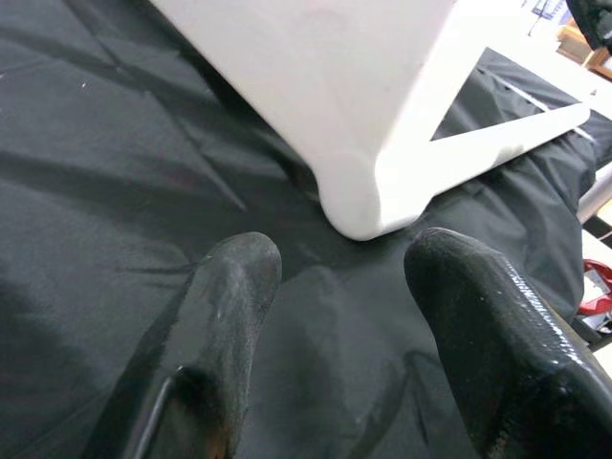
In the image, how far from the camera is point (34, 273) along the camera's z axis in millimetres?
136

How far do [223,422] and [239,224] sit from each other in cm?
12.6

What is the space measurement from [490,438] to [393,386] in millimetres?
100

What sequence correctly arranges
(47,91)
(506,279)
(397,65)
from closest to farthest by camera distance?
(506,279)
(397,65)
(47,91)

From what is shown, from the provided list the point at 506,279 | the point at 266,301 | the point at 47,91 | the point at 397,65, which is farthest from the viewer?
the point at 47,91

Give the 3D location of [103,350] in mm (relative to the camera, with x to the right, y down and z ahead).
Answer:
(-68, 40, 127)

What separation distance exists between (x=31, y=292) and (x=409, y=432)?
0.147 meters

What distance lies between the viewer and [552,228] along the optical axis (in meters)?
0.291

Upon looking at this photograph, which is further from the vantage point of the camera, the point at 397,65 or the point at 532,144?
the point at 532,144

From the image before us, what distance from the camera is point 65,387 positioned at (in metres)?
0.118

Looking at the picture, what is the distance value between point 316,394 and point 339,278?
0.181 ft

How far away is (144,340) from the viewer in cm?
6.2

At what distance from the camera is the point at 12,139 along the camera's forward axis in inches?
6.75

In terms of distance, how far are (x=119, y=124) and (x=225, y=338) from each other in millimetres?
178

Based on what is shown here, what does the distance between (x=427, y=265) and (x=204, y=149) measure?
0.506 feet

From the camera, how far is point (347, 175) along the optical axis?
0.586 feet

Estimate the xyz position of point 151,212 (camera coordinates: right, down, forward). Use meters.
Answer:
(-0.069, -0.007, 0.168)

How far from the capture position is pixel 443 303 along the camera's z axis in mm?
83

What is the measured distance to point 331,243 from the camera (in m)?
0.195

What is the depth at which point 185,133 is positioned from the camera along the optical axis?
0.697 feet

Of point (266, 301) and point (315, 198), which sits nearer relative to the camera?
point (266, 301)

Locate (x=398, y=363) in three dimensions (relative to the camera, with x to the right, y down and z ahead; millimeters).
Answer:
(37, 58, 166)

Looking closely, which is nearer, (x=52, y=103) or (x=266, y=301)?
(x=266, y=301)
